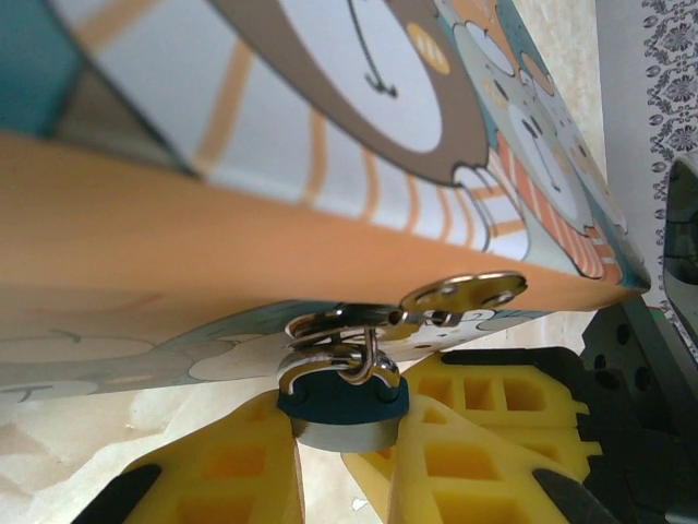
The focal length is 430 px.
<question>From this vantage point, how far off is the surface at 416,287? [cm]</question>
<answer>About 6.5 cm.</answer>
<question>Which is at a greater distance from the camera, the surface at 621,190 or the surface at 448,379?</question>
<answer>The surface at 621,190, it's more distant.</answer>
<question>how far away is the surface at 452,376 from the camera in this shot
[cm]</question>
<answer>Close to 12.6 cm.</answer>
